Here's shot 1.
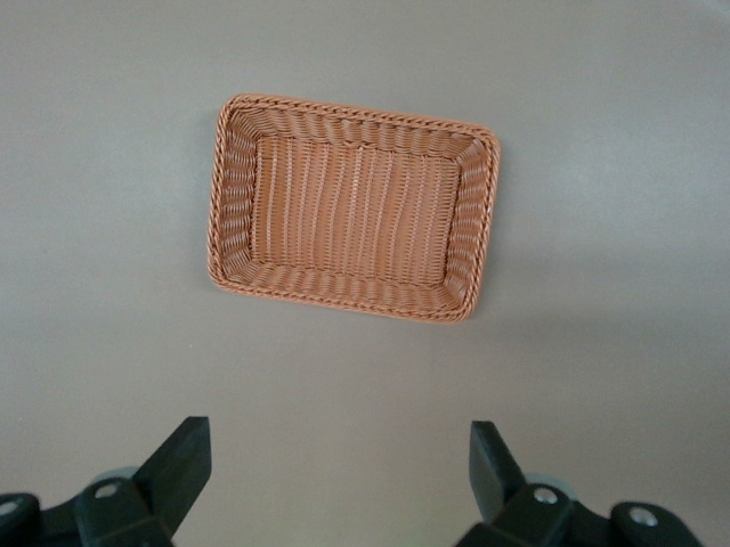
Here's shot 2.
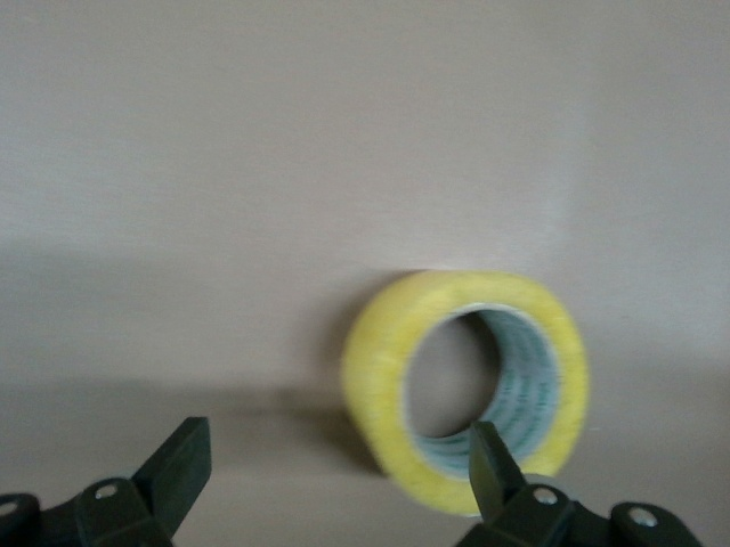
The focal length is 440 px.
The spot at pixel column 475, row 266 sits 0.245 m from the camera.
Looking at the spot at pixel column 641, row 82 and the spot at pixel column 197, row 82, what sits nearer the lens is the spot at pixel column 197, row 82.
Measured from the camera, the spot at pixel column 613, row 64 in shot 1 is 0.567 m away.
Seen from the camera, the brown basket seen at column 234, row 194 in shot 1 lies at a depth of 0.572 m.
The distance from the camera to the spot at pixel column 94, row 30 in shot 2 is 0.198 m.
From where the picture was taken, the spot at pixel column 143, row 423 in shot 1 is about 0.664 m away.
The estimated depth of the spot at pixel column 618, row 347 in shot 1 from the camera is 0.620 m.
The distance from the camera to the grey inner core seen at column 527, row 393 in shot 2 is 0.224 m.
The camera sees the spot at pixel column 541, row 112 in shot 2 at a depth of 0.254 m.
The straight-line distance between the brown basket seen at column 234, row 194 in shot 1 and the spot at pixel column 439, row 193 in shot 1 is 0.270 m.
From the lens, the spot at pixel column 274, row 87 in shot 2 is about 0.217 m away.
